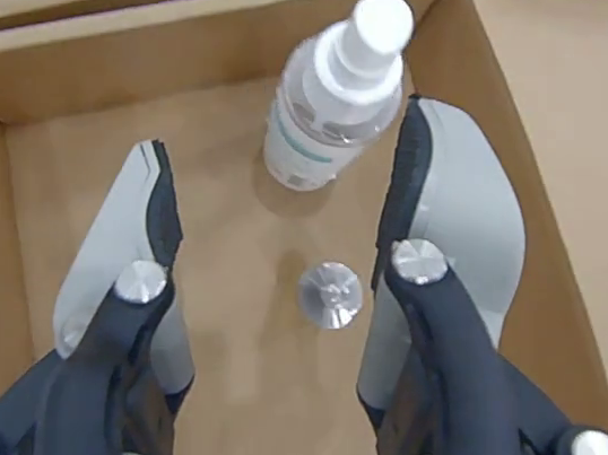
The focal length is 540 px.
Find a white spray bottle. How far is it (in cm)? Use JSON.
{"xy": [337, 98], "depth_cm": 15.6}
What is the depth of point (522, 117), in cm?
21.3
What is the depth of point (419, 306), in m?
0.083
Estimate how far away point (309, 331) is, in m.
0.248
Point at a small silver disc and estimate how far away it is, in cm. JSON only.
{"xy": [332, 294], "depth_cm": 24.7}
